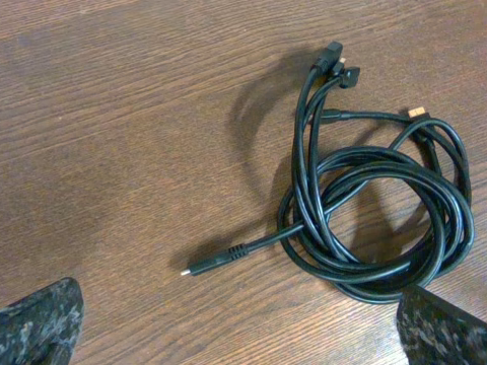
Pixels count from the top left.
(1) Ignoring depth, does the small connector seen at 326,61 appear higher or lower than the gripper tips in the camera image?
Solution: Higher.
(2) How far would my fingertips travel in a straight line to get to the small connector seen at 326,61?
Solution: Roughly 0.203 m.
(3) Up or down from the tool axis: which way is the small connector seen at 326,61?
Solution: Up.
